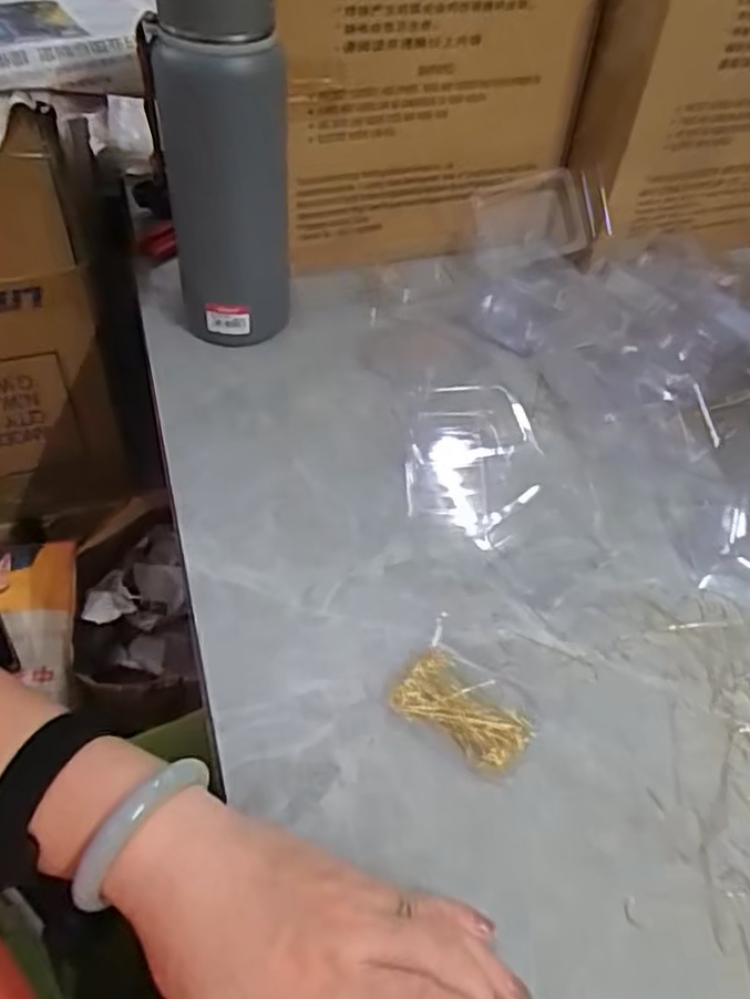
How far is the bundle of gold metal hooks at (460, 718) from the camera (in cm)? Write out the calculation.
Edges: (404, 667), (515, 761)
True size: about 7.6 cm
Size in pixels = sqrt((515 - 404)^2 + (761 - 667)^2) = 145 px
Focal length: about 750 px
Distance from the camera = focal length * true size / size in pixels = 750 * 7.6 / 145 = 39.3 cm
